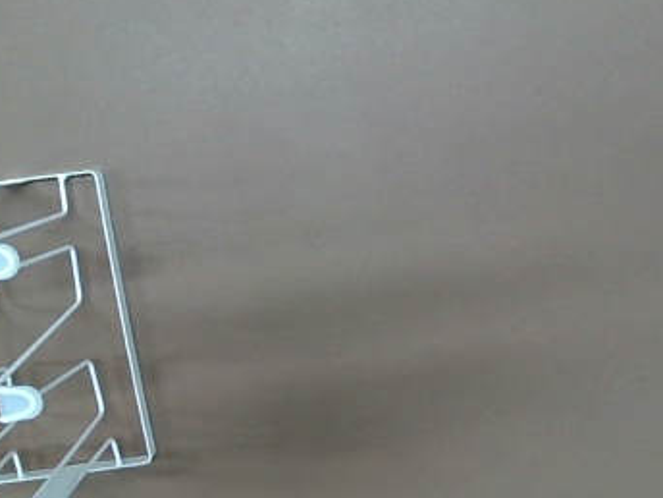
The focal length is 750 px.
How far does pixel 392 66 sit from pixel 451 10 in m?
0.056

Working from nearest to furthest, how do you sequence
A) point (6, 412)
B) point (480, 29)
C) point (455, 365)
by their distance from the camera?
point (6, 412)
point (480, 29)
point (455, 365)

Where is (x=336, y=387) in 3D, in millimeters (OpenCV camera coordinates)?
(4, 105, 570)

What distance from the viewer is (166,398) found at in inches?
22.52

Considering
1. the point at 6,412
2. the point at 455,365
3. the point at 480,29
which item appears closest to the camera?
the point at 6,412

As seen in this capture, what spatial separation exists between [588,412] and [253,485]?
267 mm

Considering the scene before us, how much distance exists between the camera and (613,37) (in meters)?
0.525

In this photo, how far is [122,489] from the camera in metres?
0.585

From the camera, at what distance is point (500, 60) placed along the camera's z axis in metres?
0.528

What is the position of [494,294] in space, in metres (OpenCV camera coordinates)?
(0.121, 0.034, 0.557)

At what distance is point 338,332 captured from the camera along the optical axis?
56.2 cm

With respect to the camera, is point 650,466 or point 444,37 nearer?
point 444,37

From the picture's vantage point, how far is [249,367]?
1.862ft

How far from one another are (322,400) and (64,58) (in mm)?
313

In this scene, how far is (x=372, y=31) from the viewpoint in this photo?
1.723 ft

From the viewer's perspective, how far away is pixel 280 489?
1.917ft

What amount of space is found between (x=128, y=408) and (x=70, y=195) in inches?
6.58

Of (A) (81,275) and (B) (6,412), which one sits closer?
(B) (6,412)

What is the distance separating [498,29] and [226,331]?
29.3 centimetres

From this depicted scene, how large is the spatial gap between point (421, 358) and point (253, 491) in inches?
6.67

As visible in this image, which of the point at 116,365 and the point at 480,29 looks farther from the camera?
the point at 116,365

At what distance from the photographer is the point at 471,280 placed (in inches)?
21.86

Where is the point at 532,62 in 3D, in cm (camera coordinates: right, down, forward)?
(14.2, -13.1, 52.8)
